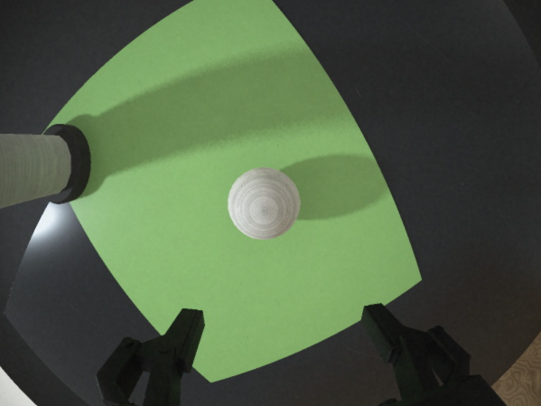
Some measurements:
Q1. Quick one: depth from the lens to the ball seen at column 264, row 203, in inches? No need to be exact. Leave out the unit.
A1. 6

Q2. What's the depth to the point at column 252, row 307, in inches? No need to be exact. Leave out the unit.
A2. 9

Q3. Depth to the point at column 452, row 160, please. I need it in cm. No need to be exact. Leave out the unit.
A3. 22

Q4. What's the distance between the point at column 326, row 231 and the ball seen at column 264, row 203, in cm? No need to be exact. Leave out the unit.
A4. 9

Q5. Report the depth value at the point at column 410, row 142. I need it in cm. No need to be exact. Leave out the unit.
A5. 21

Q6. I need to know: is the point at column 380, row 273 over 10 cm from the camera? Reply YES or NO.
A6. YES

